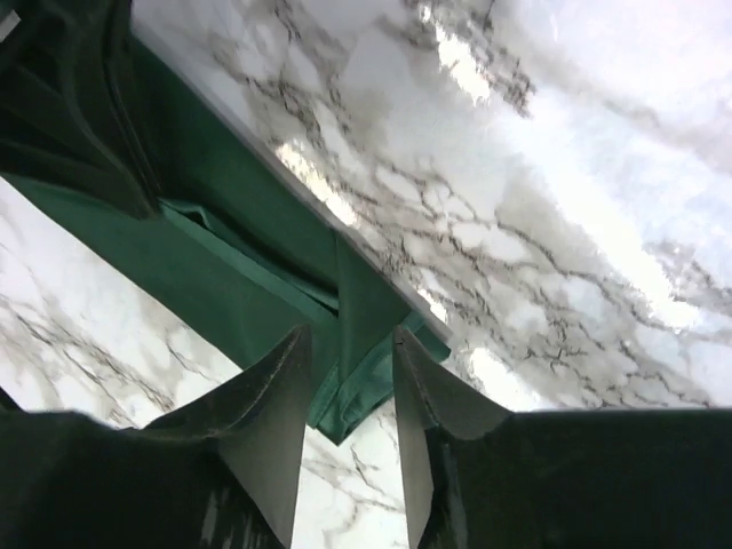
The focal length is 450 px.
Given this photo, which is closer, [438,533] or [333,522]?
[438,533]

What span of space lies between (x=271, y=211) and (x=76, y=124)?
0.090 m

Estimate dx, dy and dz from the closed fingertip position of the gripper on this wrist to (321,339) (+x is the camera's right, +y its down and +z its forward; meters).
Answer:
(-0.017, 0.011, 0.075)

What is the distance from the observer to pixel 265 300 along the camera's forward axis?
0.229 metres

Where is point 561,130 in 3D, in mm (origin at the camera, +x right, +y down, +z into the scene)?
(78, -59, 180)

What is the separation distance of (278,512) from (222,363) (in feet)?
0.621

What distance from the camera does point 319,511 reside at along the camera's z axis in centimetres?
27.3

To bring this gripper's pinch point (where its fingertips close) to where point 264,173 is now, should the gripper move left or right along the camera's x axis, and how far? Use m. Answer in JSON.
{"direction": "left", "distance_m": 0.045}

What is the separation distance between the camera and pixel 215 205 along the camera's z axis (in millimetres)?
230

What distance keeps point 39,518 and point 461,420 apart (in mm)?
59

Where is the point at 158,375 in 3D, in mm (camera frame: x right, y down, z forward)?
(-131, 62, 278)

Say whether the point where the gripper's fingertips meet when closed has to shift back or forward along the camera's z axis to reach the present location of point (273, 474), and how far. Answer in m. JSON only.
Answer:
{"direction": "back", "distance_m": 0.068}

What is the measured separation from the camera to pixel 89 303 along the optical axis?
0.277m

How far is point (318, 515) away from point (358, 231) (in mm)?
180

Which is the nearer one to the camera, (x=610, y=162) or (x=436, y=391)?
(x=436, y=391)

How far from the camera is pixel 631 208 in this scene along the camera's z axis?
0.181 metres

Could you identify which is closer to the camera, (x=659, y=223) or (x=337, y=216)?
(x=659, y=223)

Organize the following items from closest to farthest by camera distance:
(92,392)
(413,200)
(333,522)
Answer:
(413,200)
(333,522)
(92,392)

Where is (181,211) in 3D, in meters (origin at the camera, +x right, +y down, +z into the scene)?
(-0.091, -0.032, 0.216)

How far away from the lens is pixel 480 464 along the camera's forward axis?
0.124 ft

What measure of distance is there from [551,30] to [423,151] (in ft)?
0.219

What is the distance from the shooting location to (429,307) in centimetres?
21.7

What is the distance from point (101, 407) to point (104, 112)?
0.229 m

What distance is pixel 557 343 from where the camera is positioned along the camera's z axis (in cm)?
20.5

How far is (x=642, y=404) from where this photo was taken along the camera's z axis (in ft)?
0.663

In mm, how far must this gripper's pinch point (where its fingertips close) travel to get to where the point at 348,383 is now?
81

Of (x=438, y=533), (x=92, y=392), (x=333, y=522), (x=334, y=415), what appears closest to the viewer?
(x=438, y=533)
